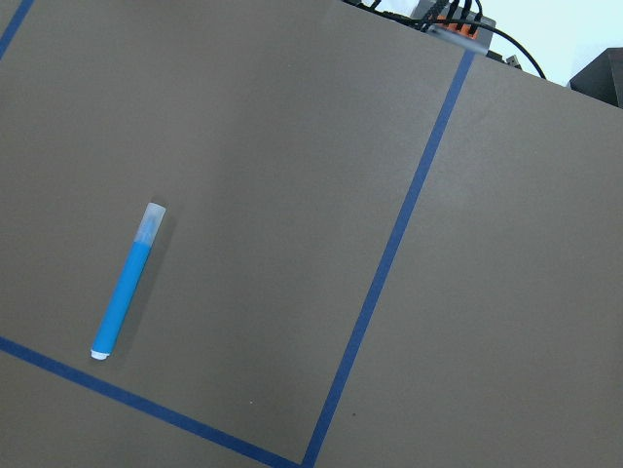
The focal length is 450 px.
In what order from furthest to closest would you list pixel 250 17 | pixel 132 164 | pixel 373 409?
pixel 250 17, pixel 132 164, pixel 373 409

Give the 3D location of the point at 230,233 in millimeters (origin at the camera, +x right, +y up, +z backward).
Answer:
(-71, -1, -390)

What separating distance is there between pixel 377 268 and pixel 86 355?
25.3 centimetres

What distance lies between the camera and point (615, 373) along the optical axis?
15.02 inches

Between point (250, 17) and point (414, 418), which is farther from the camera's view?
point (250, 17)

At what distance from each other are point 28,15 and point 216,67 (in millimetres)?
184

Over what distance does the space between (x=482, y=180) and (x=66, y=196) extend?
0.368m

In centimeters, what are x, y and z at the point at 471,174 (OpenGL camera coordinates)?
(14.4, 5.3, -40.6)

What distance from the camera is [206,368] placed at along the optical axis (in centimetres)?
37.0

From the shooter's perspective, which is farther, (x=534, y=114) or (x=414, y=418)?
(x=534, y=114)

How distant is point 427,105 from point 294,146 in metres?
0.130

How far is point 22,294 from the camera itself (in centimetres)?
37.4

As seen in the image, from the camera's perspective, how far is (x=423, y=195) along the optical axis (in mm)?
402

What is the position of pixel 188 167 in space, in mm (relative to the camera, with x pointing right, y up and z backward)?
(-110, 58, -398)

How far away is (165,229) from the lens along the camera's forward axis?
38.8cm

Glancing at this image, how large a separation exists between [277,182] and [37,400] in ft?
0.871

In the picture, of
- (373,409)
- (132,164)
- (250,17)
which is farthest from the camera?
(250,17)

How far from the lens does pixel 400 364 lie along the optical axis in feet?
1.236

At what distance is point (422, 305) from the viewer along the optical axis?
38.5 cm

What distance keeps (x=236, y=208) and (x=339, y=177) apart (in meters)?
0.095

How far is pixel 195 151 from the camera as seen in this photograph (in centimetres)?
40.1

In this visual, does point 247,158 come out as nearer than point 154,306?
No

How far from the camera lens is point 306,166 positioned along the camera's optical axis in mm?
402
